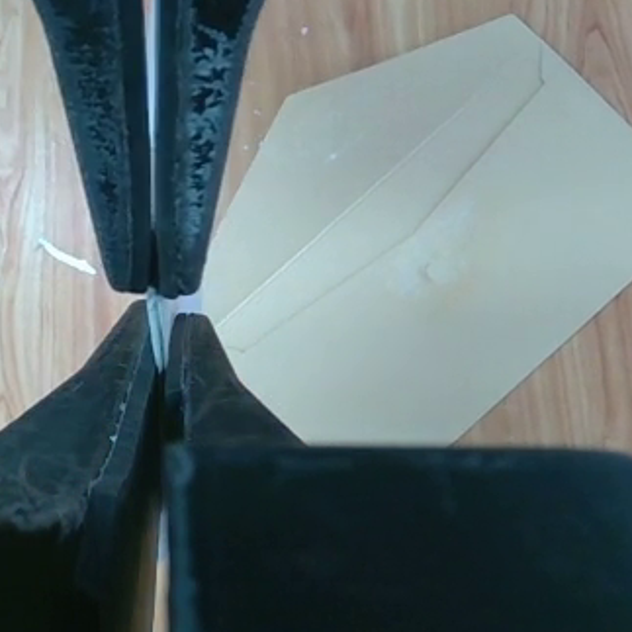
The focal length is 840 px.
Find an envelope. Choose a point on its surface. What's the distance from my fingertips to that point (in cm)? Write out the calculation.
Where the fingertips would meet: at (169, 330), depth ≈ 14.9 cm
Envelope: at (456, 204), depth ≈ 39.3 cm
Ahead = object depth − fingertip depth = 39.3 − 14.9 = 24.4 cm
Right of the fingertips ≈ 12.5 cm
Down from the fingertips ≈ -2.9 cm
Total distance = √(ahead² + right² + down²) = √(24.4² + 12.5² + (-2.9)²) = 27.6 cm
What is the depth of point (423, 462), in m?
0.03
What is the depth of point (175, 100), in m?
0.08
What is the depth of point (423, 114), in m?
0.40
